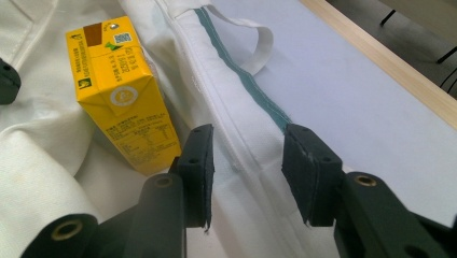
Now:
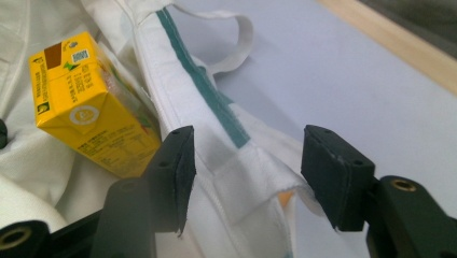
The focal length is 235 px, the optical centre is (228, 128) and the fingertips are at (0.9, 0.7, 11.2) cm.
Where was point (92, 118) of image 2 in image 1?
[129, 101]
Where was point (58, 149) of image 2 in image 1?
[83, 129]
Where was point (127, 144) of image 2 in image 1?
[151, 133]
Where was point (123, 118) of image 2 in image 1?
[156, 106]
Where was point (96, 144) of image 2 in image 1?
[123, 129]
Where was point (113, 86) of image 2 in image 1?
[154, 72]
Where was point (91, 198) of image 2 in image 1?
[101, 187]
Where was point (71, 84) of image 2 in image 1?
[115, 63]
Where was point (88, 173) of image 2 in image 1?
[98, 159]
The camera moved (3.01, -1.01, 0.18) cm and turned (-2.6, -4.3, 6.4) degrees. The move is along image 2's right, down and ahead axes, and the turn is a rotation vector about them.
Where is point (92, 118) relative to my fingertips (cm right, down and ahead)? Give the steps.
Same point in image 1: (129, 101)
Lens distortion: small
Corrected for the turn = (129, 101) rotated by (2.6, 4.3, -6.4) degrees = (146, 101)
Parallax in x = 146 - 92 = 54 px
Pixels from centre = 146 - 228 = -82 px
Depth = (focal length * move right - pixels from centre * move ahead) / parallax = (235 * 3.01 - (-82) * 0.18) / 54 = (707.35 - (-14.76)) / 54 = 722.11 / 54 = 13.4 cm
Right of the camera = (x - centre x) * depth / focal length = (92 - 228) * 13.4 / 235 = -7.8 cm
Down from the camera = (y - centre y) * depth / focal length = (118 - 128) * 13.4 / 235 = -0.6 cm
From the fingertips = (right, down, depth) - fingertips = (-7.8, -0.6, 13.4) - (0.9, 0.7, 11.2) = (-8.7, -1.3, 2.2) cm
Would the fingertips close on that exact spot? no
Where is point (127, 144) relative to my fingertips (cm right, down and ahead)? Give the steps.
Same point in image 1: (151, 133)
Lens distortion: small
Corrected for the turn = (151, 133) rotated by (2.6, 4.3, -6.4) degrees = (171, 130)
Parallax in x = 171 - 127 = 44 px
Pixels from centre = 171 - 228 = -57 px
Depth = (focal length * move right - pixels from centre * move ahead) / parallax = (235 * 3.01 - (-57) * 0.18) / 44 = (707.35 - (-10.26)) / 44 = 717.61 / 44 = 16.3 cm
Right of the camera = (x - centre x) * depth / focal length = (127 - 228) * 16.3 / 235 = -7.0 cm
Down from the camera = (y - centre y) * depth / focal length = (144 - 128) * 16.3 / 235 = 1.1 cm
From the fingertips = (right, down, depth) - fingertips = (-7.0, 1.1, 16.3) - (0.9, 0.7, 11.2) = (-7.9, 0.4, 5.1) cm
Would the fingertips close on that exact spot? no
